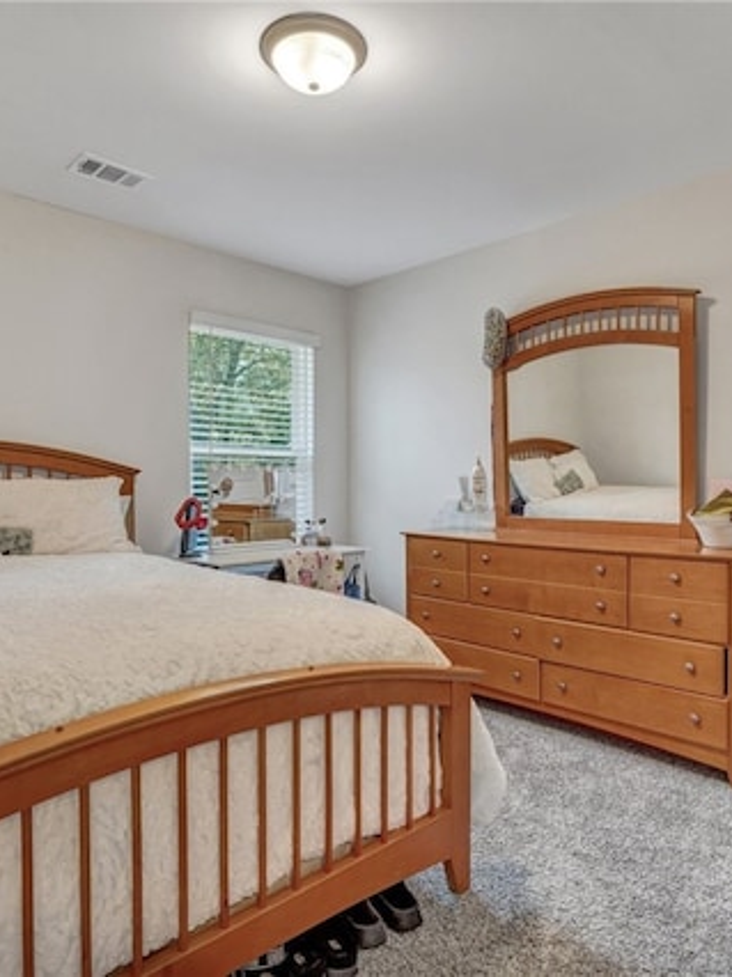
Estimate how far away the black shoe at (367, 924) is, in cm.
151.3
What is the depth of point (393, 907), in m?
1.591
